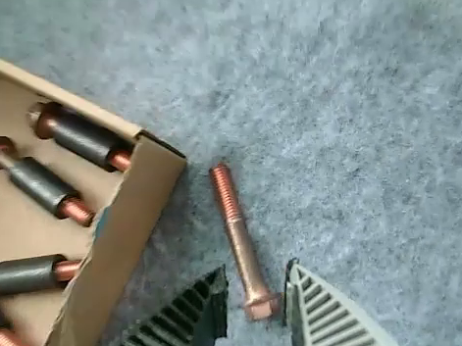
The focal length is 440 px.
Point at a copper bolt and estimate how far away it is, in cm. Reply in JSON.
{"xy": [261, 302], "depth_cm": 19.7}
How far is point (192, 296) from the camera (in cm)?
12.0
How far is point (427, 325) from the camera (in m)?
0.190
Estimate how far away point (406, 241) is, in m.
0.195
